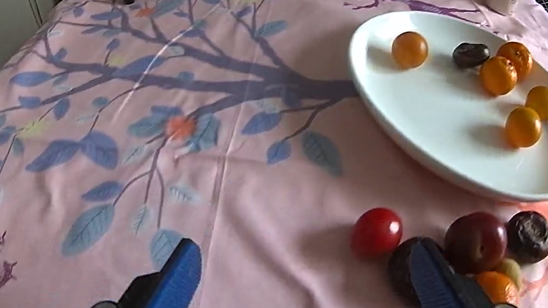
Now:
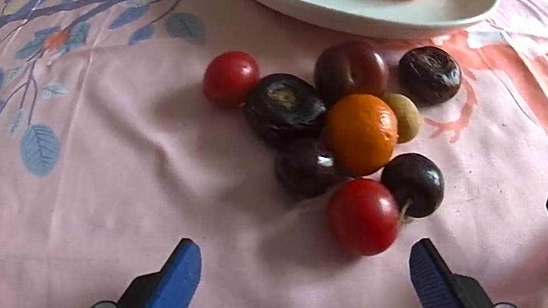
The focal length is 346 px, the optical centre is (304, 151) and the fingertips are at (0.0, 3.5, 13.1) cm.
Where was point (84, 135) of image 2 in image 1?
[225, 257]
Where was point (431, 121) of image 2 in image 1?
[524, 280]
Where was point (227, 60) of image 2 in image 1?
[377, 218]
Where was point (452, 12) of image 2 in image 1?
out of view
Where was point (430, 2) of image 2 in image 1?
[535, 155]
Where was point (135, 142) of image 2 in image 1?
[281, 277]
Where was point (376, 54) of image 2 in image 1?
[499, 228]
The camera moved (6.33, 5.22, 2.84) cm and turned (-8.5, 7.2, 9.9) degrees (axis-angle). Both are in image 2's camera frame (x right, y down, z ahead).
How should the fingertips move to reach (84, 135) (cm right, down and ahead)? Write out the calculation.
In image 1: (225, 257)
Lens distortion: too large to triangulate
Estimated depth ≈ 16.7 cm
Right of the camera ≈ -12.4 cm
Down from the camera ≈ -0.9 cm
From the fingertips = (right, down, depth) - fingertips = (-12.4, -0.9, 16.7) - (0.0, 3.5, 13.1) = (-12.4, -4.4, 3.6) cm
Between the fingers? no
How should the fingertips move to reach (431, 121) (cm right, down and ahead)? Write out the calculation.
In image 1: (524, 280)
Lens distortion: too large to triangulate
Estimated depth ≈ 19.7 cm
Right of the camera ≈ 7.6 cm
Down from the camera ≈ -1.8 cm
From the fingertips = (right, down, depth) - fingertips = (7.6, -1.8, 19.7) - (0.0, 3.5, 13.1) = (7.6, -5.3, 6.6) cm
Between the fingers? no
